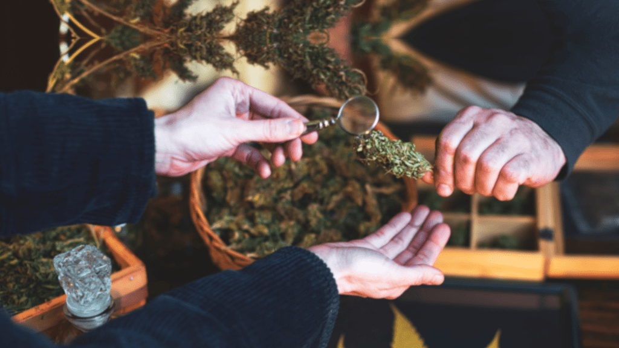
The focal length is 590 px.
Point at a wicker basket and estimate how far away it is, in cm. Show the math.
Pixel: (216, 242)
Endpoints: (198, 231), (389, 130)
Span in pixels = √((389 - 198)² + (231 - 130)²) = 216 px
Real span ≈ 25.4 cm
Distance from the camera = focal length · real span / span in pixels = 590 · 25.4 / 216 = 69.4 cm
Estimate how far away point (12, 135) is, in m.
0.489
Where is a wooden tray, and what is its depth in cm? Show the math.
Pixel: (120, 288)
Endpoints: (25, 325), (144, 264)
Span in pixels = √((144 - 25)² + (325 - 264)²) = 134 px
Real span ≈ 14.0 cm
Distance from the camera = focal length · real span / span in pixels = 590 · 14.0 / 134 = 61.6 cm
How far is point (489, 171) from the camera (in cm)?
59.5
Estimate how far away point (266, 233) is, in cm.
71.8
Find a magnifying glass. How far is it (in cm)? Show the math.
Pixel: (351, 117)
Endpoints: (303, 132), (378, 110)
Span in pixels = √((378 - 303)² + (132 - 110)²) = 78 px
Real span ≈ 9.1 cm
Distance from the camera = focal length · real span / span in pixels = 590 · 9.1 / 78 = 68.8 cm
